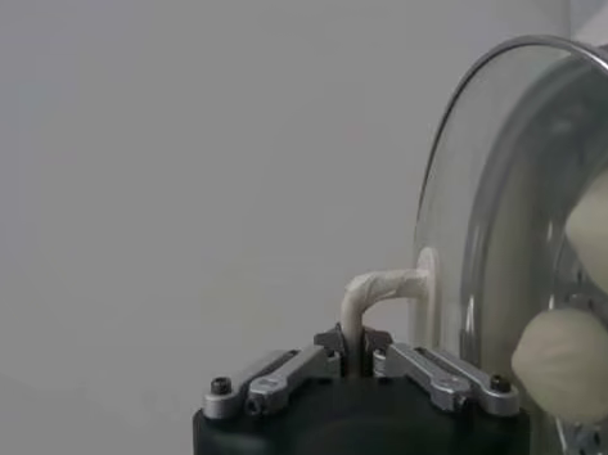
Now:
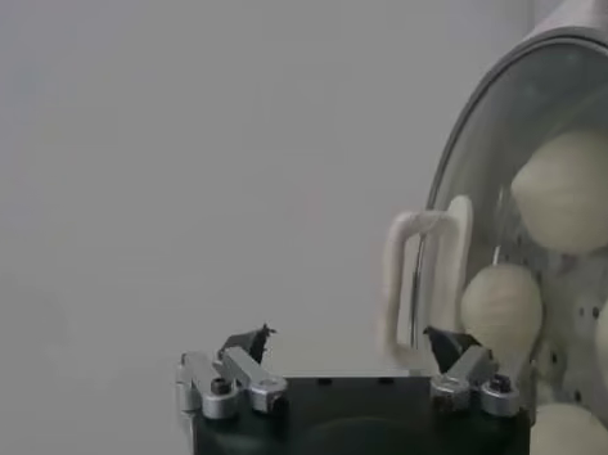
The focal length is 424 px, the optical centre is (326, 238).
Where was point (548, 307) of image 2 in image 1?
out of view
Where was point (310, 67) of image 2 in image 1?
[325, 91]
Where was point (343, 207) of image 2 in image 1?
[375, 237]
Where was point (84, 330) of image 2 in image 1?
[116, 393]
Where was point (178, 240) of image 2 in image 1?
[203, 291]
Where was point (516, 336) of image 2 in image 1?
[588, 400]
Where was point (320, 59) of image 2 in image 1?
[335, 81]
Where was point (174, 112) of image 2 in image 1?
[188, 157]
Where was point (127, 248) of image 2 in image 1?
[153, 304]
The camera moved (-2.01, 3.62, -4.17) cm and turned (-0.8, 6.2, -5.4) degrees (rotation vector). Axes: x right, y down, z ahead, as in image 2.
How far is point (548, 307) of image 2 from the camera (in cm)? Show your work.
Match in image 1: out of view, so can't triangulate
Depth ≈ 31.7 cm
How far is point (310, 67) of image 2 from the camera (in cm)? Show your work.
Match in image 1: (325, 91)
Lens distortion: small
Without the rotation = (325, 91) rotated by (0.8, -6.2, 5.4) degrees = (293, 82)
Parallax in x = 293 − 310 = -17 px
Pixels from centre = 293 − 326 = -33 px
Depth = (focal length × move right − pixels from centre × move ahead) / parallax = (424 × (-2.01) − (-33) × (-4.17)) / (-17) = (-852.24 − 137.61) / (-17) = -989.85 / (-17) = 58.2 cm
